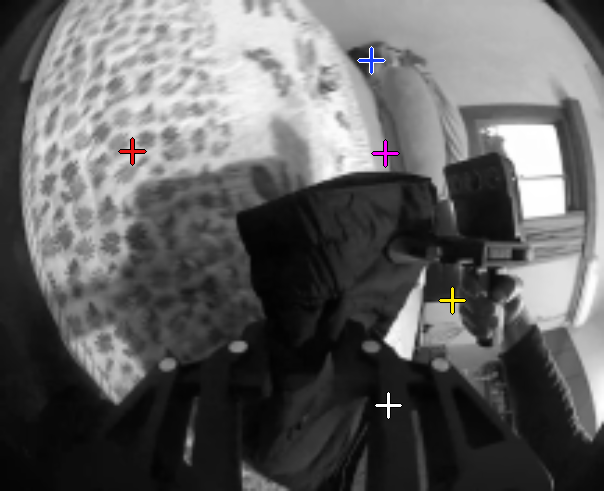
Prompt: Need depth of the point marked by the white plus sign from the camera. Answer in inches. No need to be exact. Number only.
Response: 2

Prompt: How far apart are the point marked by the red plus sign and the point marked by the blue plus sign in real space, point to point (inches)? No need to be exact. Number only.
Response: 73

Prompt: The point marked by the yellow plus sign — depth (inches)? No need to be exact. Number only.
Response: 77

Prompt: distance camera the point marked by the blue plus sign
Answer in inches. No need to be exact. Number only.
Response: 49

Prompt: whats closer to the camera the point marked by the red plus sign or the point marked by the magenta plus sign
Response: point marked by the red plus sign

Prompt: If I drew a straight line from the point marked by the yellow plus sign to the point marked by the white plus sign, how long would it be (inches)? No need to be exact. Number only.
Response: 97

